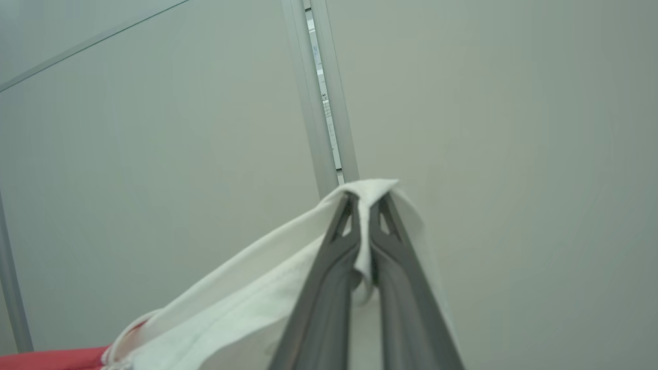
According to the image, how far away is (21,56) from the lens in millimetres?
838

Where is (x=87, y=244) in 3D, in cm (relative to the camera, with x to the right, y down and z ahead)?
(-60.0, 14.8, 83.2)

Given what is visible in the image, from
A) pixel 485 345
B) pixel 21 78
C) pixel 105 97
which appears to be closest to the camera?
pixel 485 345

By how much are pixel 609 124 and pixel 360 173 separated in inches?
15.60

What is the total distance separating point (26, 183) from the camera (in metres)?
0.881

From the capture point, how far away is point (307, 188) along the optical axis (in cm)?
61.9

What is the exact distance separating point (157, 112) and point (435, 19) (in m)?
0.603

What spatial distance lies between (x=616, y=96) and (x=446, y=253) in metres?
0.356

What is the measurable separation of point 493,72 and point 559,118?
123 mm

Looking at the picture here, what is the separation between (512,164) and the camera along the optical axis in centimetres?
49.0

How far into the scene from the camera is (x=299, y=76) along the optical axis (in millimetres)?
598

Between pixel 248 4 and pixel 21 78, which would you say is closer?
pixel 248 4

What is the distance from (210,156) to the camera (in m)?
0.685

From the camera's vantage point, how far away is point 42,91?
82.5 centimetres

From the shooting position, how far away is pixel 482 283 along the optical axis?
20.74 inches

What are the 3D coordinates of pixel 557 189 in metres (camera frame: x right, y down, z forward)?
(0.359, 0.008, 0.471)

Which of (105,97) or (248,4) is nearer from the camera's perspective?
(248,4)

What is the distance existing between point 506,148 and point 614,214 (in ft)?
0.614

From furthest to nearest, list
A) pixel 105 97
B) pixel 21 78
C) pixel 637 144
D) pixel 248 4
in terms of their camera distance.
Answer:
1. pixel 21 78
2. pixel 105 97
3. pixel 248 4
4. pixel 637 144

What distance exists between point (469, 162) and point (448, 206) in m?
0.082

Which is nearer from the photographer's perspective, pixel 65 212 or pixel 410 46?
pixel 410 46

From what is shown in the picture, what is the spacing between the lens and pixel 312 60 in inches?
23.12

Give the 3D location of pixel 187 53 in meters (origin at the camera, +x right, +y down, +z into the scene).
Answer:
(-0.298, -0.277, 0.677)
